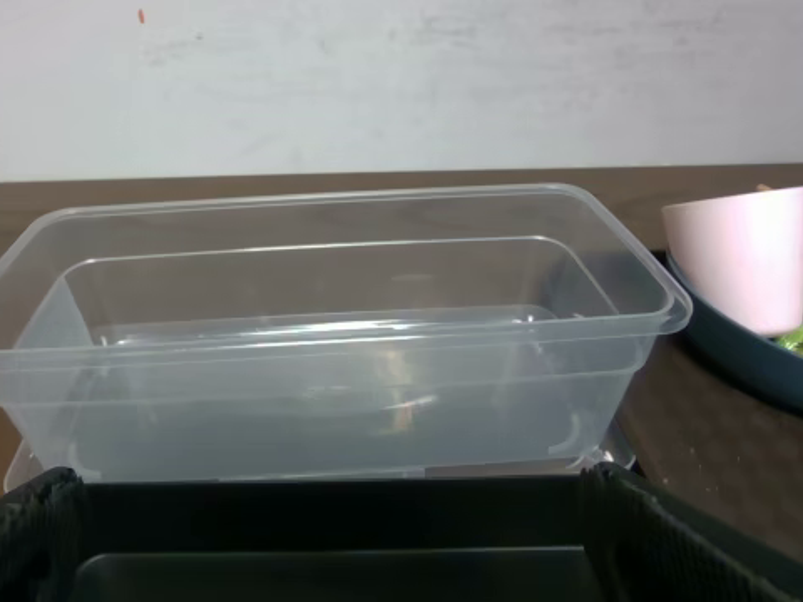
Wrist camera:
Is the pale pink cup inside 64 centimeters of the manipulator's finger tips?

yes

